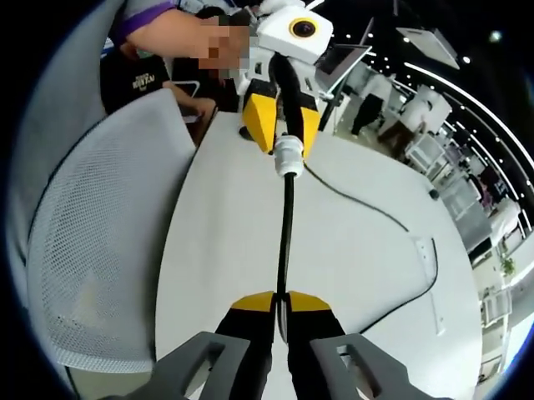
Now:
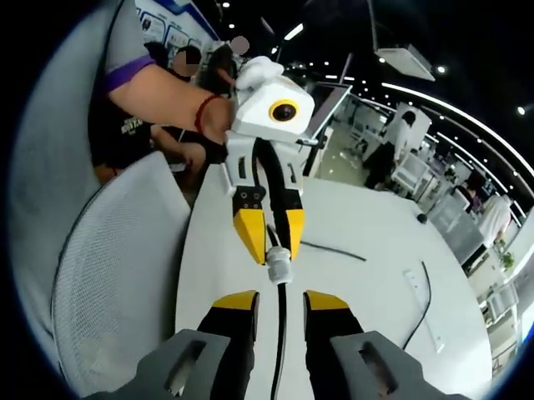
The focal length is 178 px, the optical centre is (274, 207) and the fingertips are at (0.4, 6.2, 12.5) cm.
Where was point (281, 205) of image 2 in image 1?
[295, 105]
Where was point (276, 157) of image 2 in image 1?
[293, 70]
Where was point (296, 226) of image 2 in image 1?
[310, 122]
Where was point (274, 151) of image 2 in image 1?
[291, 65]
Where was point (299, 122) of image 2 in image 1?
[318, 41]
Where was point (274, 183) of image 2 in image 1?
[289, 91]
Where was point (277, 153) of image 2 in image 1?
[294, 68]
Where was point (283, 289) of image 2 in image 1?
[290, 182]
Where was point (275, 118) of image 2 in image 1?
[295, 33]
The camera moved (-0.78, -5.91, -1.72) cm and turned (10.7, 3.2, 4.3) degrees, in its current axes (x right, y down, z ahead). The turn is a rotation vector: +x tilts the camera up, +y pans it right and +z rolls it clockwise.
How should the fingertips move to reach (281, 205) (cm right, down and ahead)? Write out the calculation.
Same point in image 1: (295, 105)
Lens distortion: too large to triangulate
Depth ≈ 17.0 cm
Right of the camera = (x − centre x) × depth / focal length = (281 − 274) × 17.0 / 178 = 0.7 cm
Down from the camera = (y − centre y) × depth / focal length = (205 − 207) × 17.0 / 178 = -0.2 cm
Offset = (right, down, depth) − fingertips = (0.7, -0.2, 17.0) − (0.4, 6.2, 12.5) = (0.3, -6.4, 4.5) cm
Would closing now pinch that exact spot? no
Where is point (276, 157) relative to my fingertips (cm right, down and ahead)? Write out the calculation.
Same point in image 1: (293, 70)
Lens distortion: too large to triangulate
Depth ≈ 18.4 cm
Right of the camera ≈ 0.3 cm
Down from the camera ≈ -5.3 cm
Offset = (right, down, depth) − fingertips = (0.3, -5.3, 18.4) − (0.4, 6.2, 12.5) = (-0.1, -11.5, 5.9) cm
Would closing now pinch that exact spot? no
